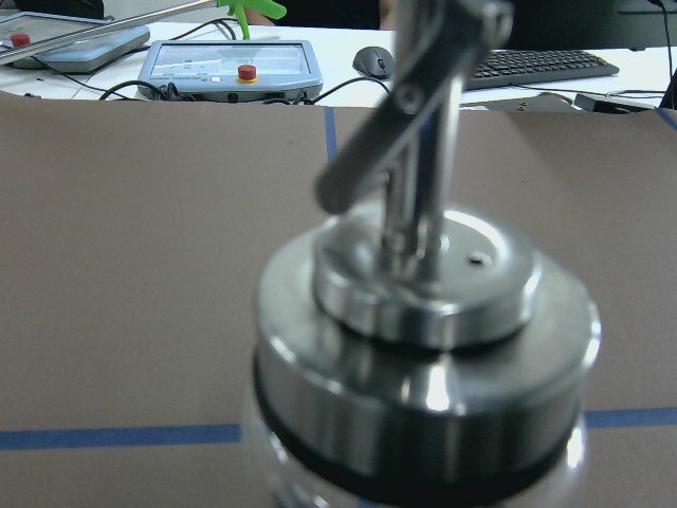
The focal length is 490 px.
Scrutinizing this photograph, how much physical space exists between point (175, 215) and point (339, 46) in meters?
0.785

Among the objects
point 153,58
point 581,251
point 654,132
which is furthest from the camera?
point 153,58

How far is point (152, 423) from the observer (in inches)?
9.66

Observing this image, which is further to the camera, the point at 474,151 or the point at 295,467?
the point at 474,151

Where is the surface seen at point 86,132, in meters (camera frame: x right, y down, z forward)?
(-0.247, -0.116, 0.476)

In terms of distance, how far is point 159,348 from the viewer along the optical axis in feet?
0.924

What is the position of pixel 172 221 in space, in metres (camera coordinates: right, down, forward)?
(-0.128, -0.024, 0.376)

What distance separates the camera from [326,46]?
3.394 feet

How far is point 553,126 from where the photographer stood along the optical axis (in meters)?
0.553

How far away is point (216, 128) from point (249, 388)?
0.318 m

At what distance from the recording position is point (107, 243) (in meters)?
0.350

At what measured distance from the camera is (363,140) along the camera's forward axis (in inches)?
5.52

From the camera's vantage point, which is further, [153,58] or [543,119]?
[153,58]

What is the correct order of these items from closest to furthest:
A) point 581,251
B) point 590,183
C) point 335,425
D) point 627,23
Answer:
point 335,425, point 581,251, point 590,183, point 627,23

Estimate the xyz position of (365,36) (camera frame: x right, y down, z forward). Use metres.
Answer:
(0.058, -0.487, 1.104)

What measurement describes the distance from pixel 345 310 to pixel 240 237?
0.231 meters

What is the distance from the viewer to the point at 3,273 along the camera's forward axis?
32.1 centimetres

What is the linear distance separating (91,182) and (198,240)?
12.6 centimetres

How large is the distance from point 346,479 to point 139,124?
452 mm

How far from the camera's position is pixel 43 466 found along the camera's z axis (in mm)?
225

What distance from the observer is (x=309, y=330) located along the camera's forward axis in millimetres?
153

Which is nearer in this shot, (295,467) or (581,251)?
(295,467)

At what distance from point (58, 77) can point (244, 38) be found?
368mm
